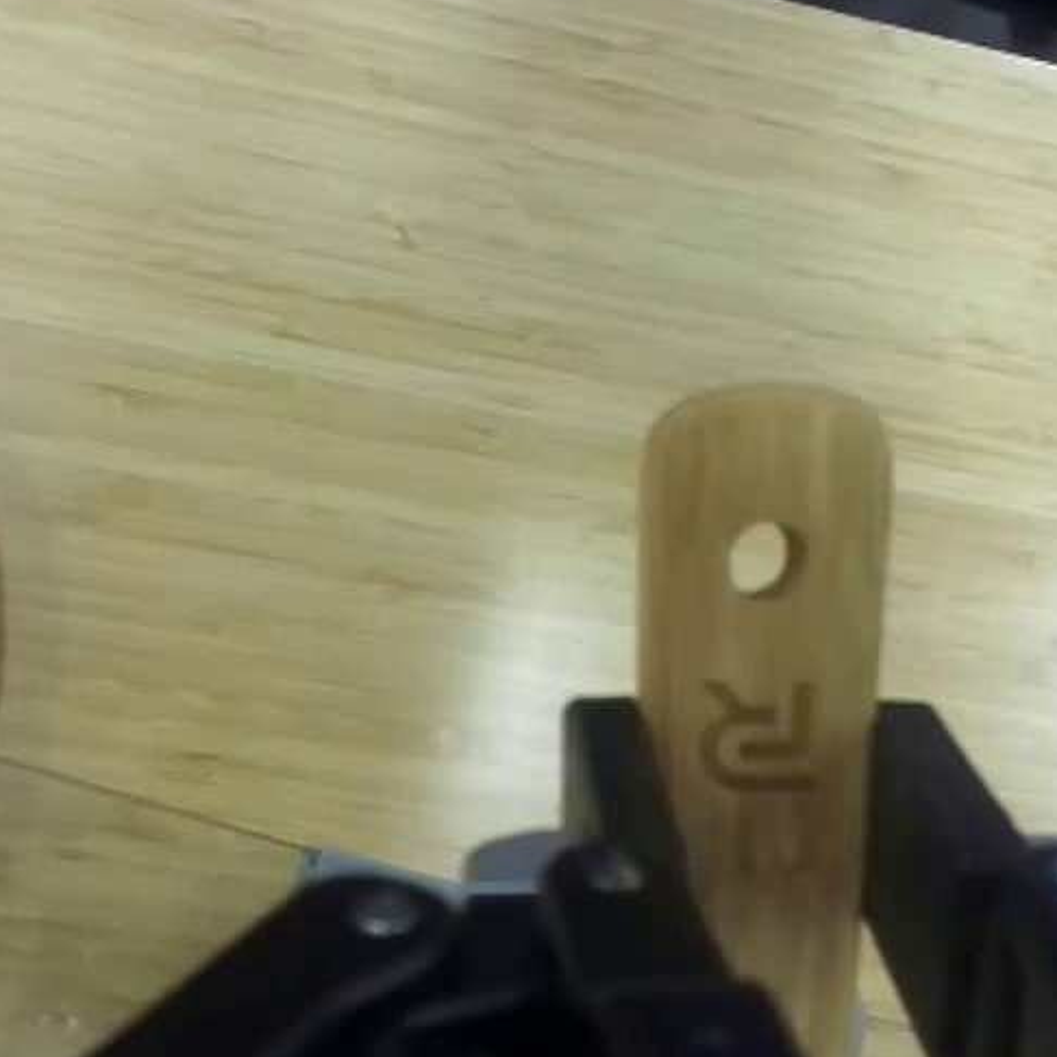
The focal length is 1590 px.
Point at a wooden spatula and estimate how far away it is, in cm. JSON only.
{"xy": [764, 459], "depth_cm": 15.3}
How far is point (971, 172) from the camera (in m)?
0.497
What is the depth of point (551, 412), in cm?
44.8
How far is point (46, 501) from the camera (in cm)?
41.3
